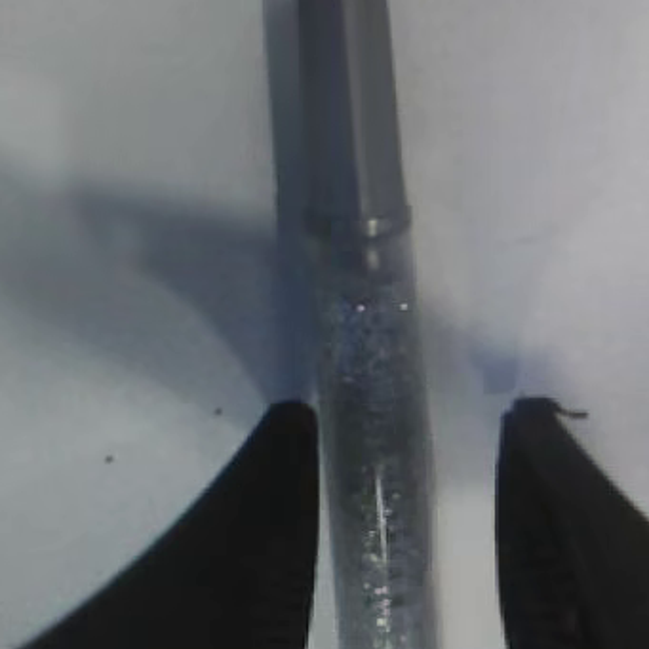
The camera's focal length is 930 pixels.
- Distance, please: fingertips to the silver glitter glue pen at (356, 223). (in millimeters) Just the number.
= 32
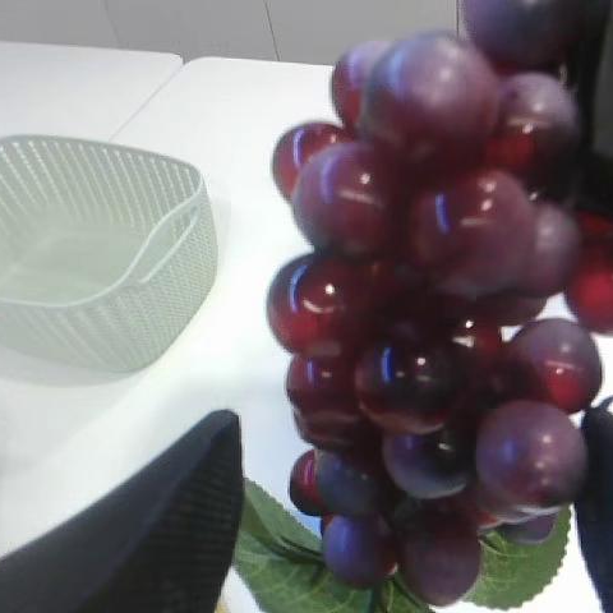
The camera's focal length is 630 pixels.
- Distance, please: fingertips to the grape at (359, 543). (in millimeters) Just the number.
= 21
